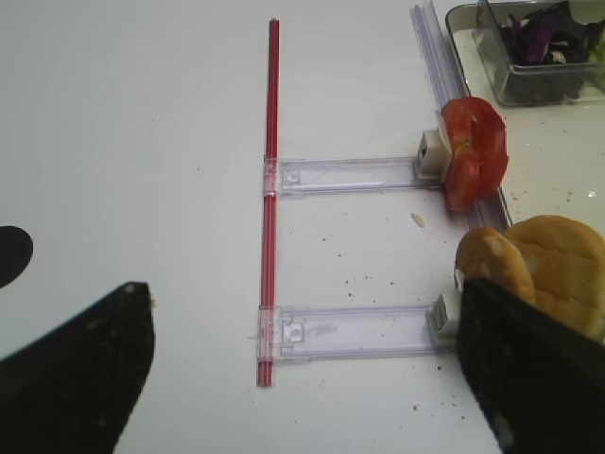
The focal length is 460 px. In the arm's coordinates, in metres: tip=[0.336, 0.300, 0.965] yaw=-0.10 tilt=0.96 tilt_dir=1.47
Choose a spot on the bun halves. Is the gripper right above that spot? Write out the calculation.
Bun halves: at (558, 266)
Where the gripper would land: (306, 431)
Error right in the image ≈ 0.145 m
Error up in the image ≈ 0.072 m
Image right, in the arm's axes = (cos(yaw), sin(yaw)) = (cos(-0.10), sin(-0.10)) = (0.995, -0.100)
Image up, in the arm's axes = (-sin(yaw), cos(yaw)) = (0.100, 0.995)
Move = error right × image right + error up × image up = 0.145 × (0.995, -0.100) + 0.072 × (0.100, 0.995) = (0.151, 0.057) m
Goal = tip + move = (0.336, 0.300) + (0.151, 0.057) = (0.487, 0.357) m
Distance to move = √(0.151² + 0.057²) = 0.161 m
Lined up (within 0.02 m)? 0.161 ≥ 0.02, so no
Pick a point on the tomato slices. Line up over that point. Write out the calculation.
Tomato slices: at (473, 152)
Where the gripper would land: (306, 431)
Error right in the image ≈ 0.127 m
Error up in the image ≈ 0.179 m
Image right, in the arm's axes = (cos(yaw), sin(yaw)) = (cos(-0.10), sin(-0.10)) = (0.995, -0.100)
Image up, in the arm's axes = (-sin(yaw), cos(yaw)) = (0.100, 0.995)
Move = error right × image right + error up × image up = 0.127 × (0.995, -0.100) + 0.179 × (0.100, 0.995) = (0.144, 0.165) m
Goal = tip + move = (0.336, 0.300) + (0.144, 0.165) = (0.480, 0.465) m
Distance to move = √(0.144² + 0.165²) = 0.219 m
Already lined up (within 0.02 m)? 0.219 ≥ 0.02, so no
